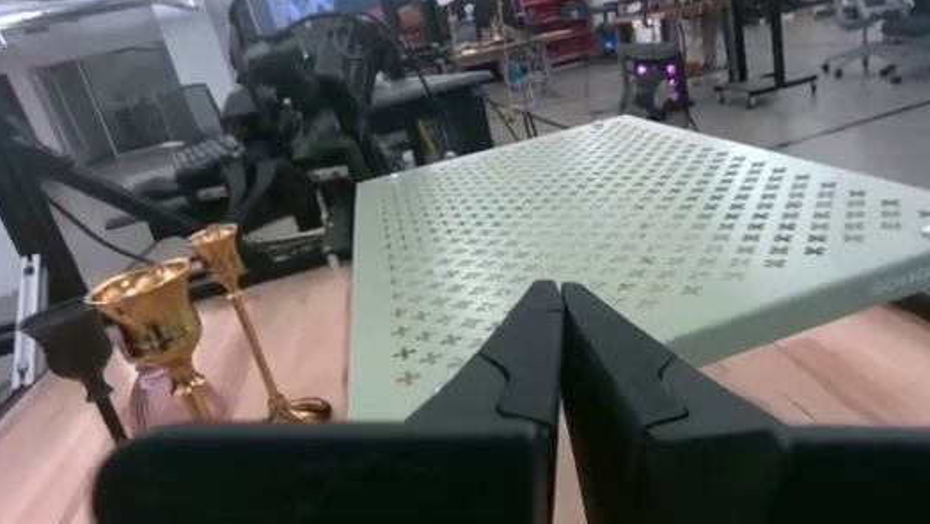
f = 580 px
In the tool frame, the black holder at 64,327 is offset from the fingertips by 202 mm left, 79 mm down and 117 mm forward.
The fingertips would come level with the shiny gold holder at 213,240 after a forward move of 237 mm.
